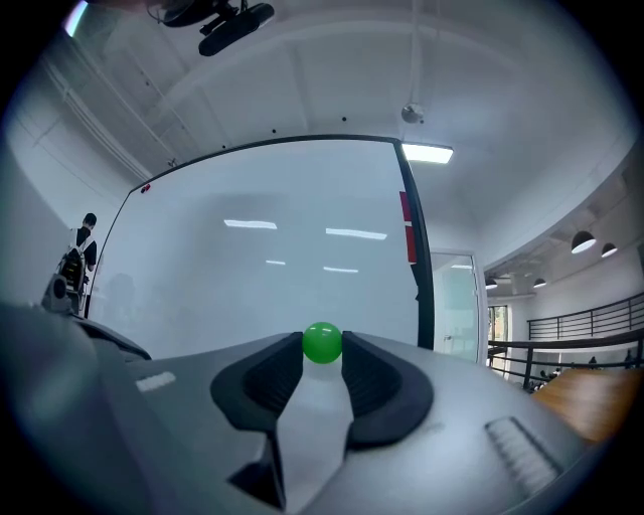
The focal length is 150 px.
What distance separates the magnet at (322, 343) from the camera?
Answer:
0.104 meters
From the camera's point of view, which is nearer: the spot at pixel (244, 304) or the spot at pixel (413, 326)?
Answer:
The spot at pixel (413, 326)
What's the range from the camera to the whiteboard at (273, 263)?
Answer:
0.189 meters
Please tell me the depth of the spot at pixel (317, 286) as seen from the camera.
Answer:
0.174 meters
camera to the spot at pixel (333, 286) longer than camera to the spot at pixel (204, 137)? Write 1 for yes and 0 for no.
Answer:
0
What depth would a depth sensor at the camera report for the spot at pixel (310, 118)?
Answer:
1.633 meters
